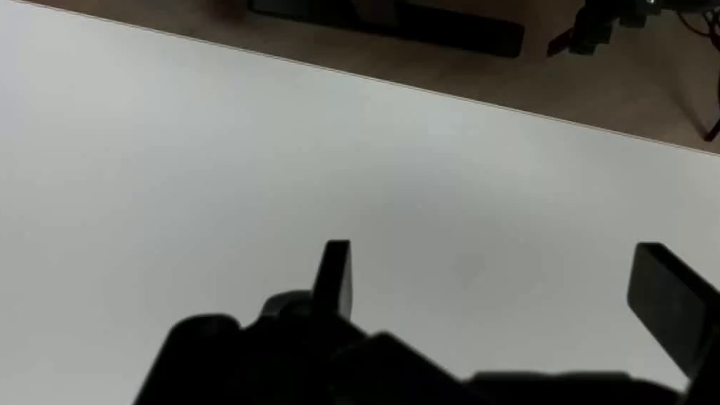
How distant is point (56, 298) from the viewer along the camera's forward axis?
0.519m

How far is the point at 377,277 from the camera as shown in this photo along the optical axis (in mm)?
484

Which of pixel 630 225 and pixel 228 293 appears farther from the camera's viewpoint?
pixel 228 293

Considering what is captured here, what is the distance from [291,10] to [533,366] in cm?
101.2

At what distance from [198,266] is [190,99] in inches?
6.05

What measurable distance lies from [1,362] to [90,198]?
19.2cm

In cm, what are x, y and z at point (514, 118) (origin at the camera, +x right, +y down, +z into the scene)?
(13.6, -7.4, 45.0)

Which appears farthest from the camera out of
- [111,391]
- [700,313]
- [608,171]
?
[111,391]

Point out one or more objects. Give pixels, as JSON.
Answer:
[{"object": "black stand", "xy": [387, 20]}]

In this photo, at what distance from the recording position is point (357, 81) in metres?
0.460

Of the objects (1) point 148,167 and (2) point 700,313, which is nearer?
(2) point 700,313

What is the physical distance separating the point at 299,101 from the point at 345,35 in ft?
3.034

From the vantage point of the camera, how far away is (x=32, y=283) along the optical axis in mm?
519

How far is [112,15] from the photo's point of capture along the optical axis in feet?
4.541

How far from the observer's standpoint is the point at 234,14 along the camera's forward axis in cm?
135.1

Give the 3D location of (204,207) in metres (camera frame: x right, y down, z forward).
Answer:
(-0.142, 0.005, 0.491)

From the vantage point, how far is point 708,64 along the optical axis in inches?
49.27

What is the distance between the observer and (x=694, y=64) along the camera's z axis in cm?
125.5
